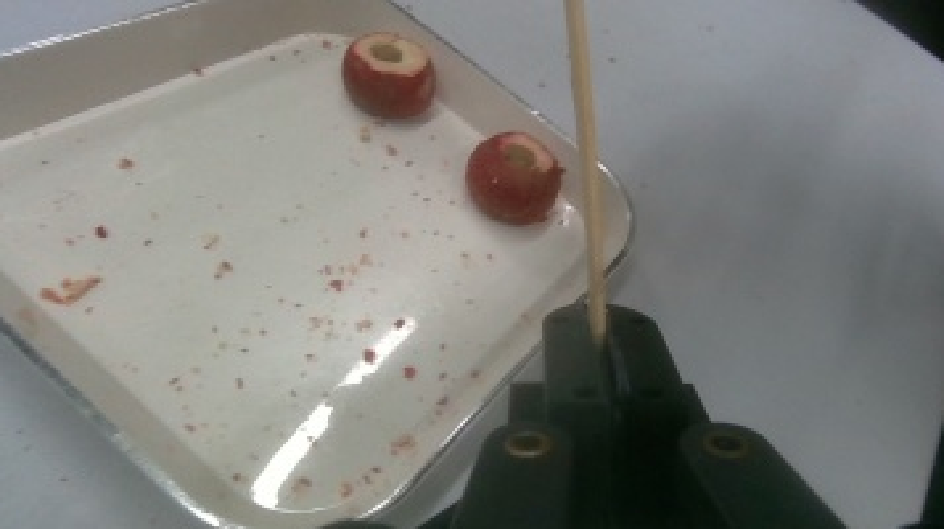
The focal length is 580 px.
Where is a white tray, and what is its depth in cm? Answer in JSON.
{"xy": [138, 437], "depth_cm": 11.9}
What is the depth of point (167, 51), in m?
0.172
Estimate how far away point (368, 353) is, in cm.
15.0
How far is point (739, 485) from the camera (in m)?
0.063
